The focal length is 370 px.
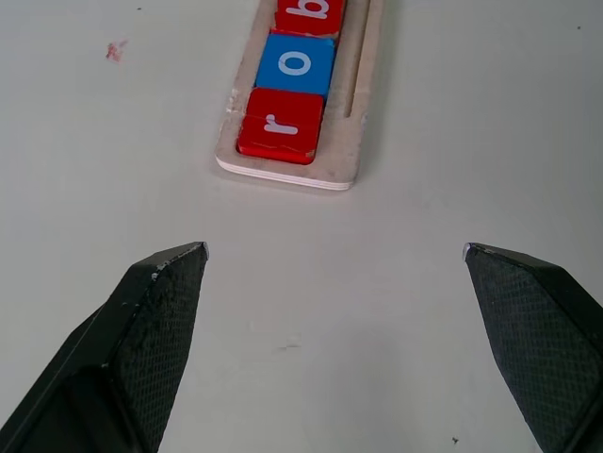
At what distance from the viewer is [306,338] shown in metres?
0.137

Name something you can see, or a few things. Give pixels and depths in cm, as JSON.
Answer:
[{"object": "pale raw wooden tray", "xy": [363, 112], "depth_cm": 16.4}]

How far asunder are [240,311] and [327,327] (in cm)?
3.3

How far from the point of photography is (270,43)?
170 millimetres

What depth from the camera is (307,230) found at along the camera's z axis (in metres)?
0.151

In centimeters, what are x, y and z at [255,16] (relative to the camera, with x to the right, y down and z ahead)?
(-2.2, -10.3, 17.9)

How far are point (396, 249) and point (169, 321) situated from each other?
9.9 centimetres

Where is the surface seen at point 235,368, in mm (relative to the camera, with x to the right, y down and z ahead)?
(-23, 50, 132)

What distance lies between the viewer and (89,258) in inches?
5.76

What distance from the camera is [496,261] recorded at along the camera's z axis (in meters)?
0.086

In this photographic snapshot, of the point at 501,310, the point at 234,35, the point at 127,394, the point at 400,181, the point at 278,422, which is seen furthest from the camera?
the point at 234,35

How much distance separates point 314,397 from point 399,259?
61mm

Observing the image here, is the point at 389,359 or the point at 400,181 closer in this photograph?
the point at 389,359

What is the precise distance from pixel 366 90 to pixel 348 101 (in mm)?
11

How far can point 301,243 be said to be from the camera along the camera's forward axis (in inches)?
5.89

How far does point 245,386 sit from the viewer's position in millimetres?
130

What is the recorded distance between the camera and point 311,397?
12.9 centimetres

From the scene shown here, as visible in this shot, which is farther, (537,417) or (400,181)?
(400,181)
